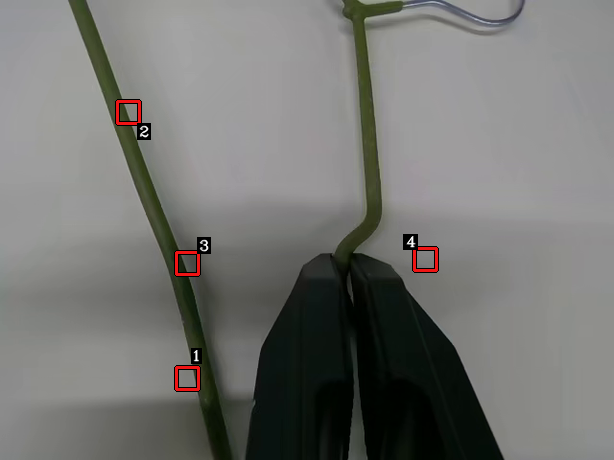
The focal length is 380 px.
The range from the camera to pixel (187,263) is 9.3 centimetres.
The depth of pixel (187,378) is 8.6 centimetres.
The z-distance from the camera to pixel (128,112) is 9.5 centimetres.
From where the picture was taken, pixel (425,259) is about 10.2 centimetres away.
